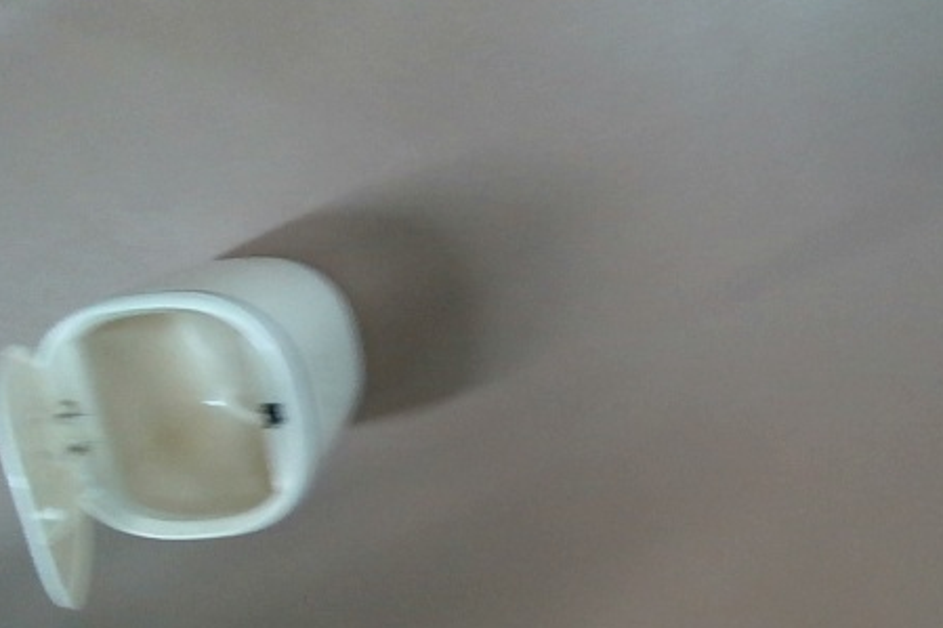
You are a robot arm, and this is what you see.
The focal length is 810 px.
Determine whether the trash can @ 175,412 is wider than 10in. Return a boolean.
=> False
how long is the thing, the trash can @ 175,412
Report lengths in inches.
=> That's around 8.0in.
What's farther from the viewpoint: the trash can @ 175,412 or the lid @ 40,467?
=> That would be the trash can.
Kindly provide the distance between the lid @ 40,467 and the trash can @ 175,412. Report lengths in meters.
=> 0.097m
